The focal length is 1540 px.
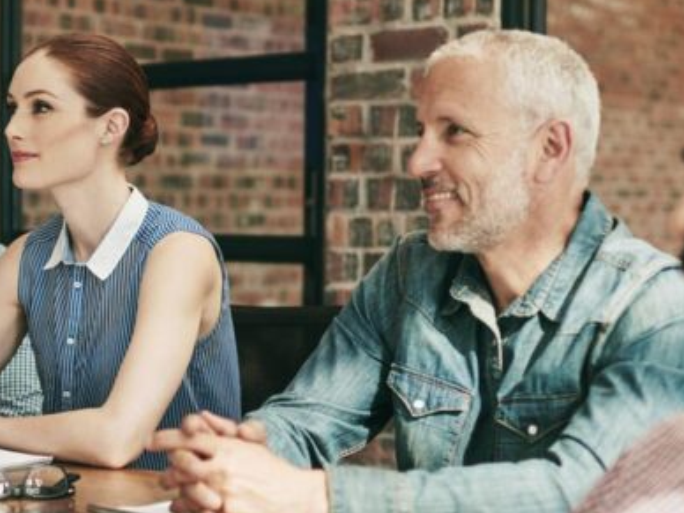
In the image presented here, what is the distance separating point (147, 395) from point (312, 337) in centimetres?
92

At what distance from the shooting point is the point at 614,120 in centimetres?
396

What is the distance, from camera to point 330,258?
4.11 m

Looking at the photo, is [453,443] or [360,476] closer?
[360,476]

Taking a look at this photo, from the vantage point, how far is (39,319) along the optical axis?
2.69 meters

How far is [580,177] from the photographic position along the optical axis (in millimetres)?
2164

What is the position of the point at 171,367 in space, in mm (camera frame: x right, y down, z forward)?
(-263, 172, 2372)

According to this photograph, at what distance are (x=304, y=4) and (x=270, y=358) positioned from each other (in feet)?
4.84

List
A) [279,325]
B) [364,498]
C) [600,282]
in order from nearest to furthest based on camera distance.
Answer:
[364,498]
[600,282]
[279,325]

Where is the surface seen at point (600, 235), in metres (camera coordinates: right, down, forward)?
(0.34, -0.03, 2.10)

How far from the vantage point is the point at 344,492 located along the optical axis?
5.57 feet

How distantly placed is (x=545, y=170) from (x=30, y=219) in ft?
10.7

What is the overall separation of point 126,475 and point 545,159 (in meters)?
0.72

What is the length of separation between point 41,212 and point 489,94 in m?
3.27

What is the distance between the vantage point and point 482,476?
5.73ft

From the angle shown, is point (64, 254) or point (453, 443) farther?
point (64, 254)

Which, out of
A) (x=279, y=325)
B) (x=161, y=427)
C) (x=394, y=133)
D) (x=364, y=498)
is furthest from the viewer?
(x=394, y=133)

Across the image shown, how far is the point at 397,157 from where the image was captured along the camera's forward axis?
3.99 metres

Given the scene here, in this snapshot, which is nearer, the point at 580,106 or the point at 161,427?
the point at 580,106

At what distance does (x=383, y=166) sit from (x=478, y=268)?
6.15ft

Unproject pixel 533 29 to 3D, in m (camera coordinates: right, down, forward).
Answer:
(0.46, -0.55, 3.80)

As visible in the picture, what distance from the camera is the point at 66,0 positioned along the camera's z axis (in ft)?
16.7

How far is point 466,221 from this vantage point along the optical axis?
2.09m
